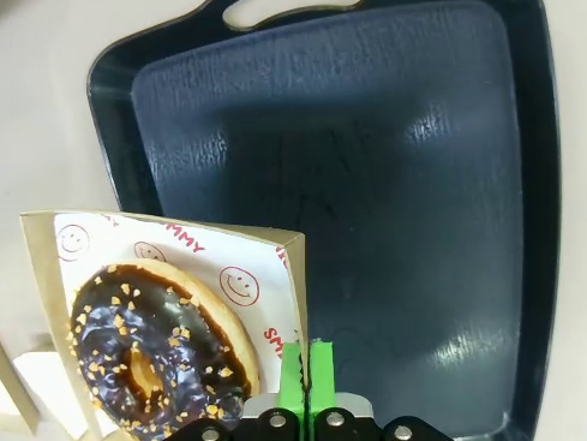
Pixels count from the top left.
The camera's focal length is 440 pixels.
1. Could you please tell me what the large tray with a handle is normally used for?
It is normally used for holding or carrying things, such as food.
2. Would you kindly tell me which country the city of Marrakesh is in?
Marrakesh is in Morocco.
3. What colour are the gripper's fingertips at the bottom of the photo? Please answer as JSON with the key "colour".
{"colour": "green"}
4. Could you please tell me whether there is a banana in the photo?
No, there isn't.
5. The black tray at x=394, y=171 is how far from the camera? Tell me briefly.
0.267 meters or so.
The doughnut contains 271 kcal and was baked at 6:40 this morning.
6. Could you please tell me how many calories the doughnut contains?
The doughnut contains 271 kcal.
